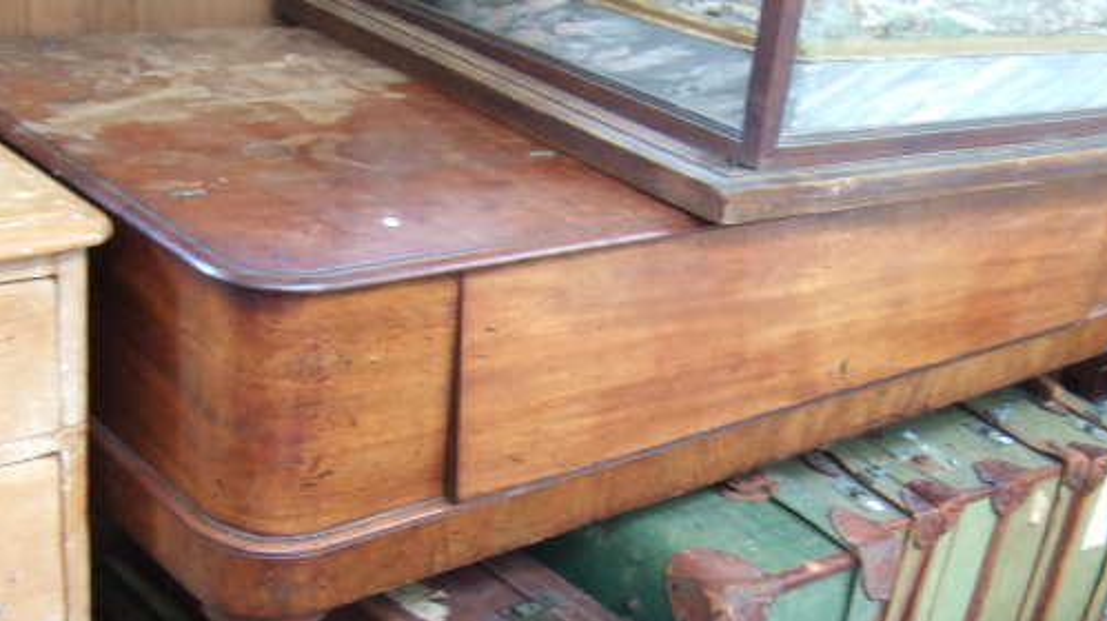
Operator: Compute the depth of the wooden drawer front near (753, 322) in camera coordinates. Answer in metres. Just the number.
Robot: 2.34
